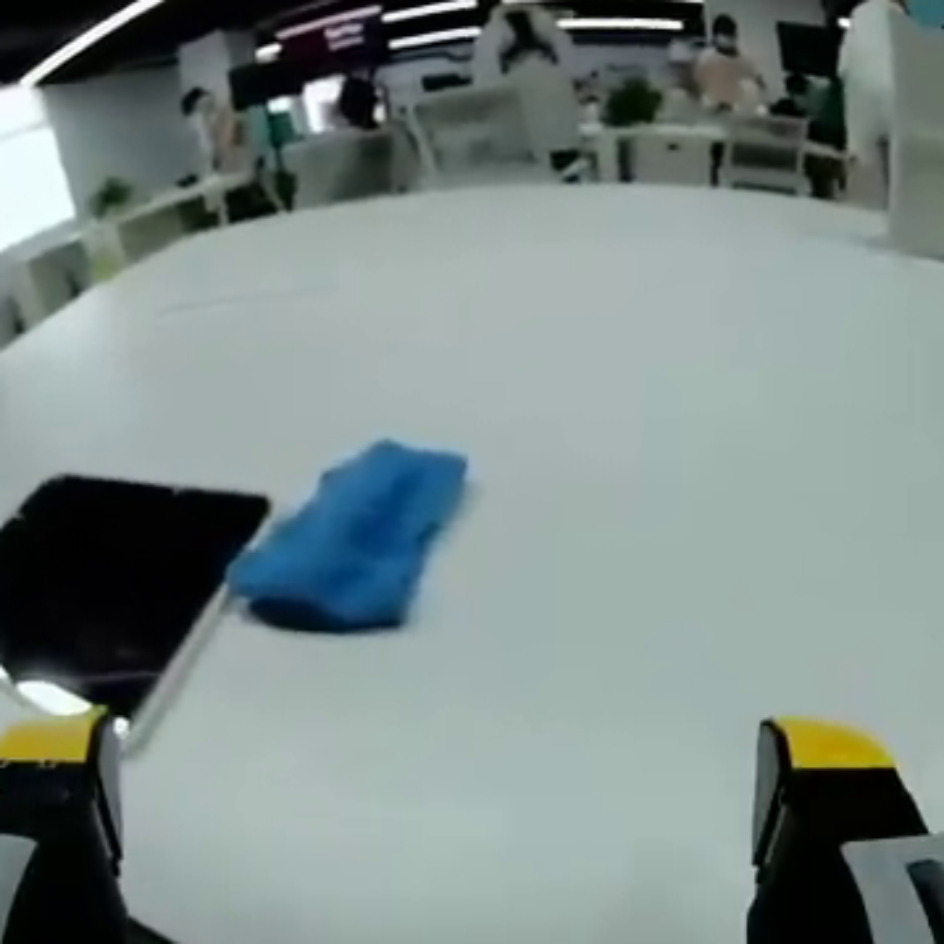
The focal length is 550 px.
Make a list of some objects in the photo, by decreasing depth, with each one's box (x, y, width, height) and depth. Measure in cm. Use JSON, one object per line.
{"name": "office chair", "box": [13, 239, 82, 87], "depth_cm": 378.3}
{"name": "green potted plant", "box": [89, 176, 45, 42], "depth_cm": 359.9}
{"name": "green potted plant", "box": [602, 76, 61, 105], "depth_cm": 246.3}
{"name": "office chair", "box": [626, 134, 87, 53], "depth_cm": 229.6}
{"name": "office chair", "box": [281, 129, 113, 81], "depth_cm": 208.2}
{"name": "office chair", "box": [720, 116, 87, 79], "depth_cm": 207.6}
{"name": "office chair", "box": [405, 84, 147, 105], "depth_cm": 159.9}
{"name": "blue cloth", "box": [229, 439, 239, 192], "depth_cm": 23.3}

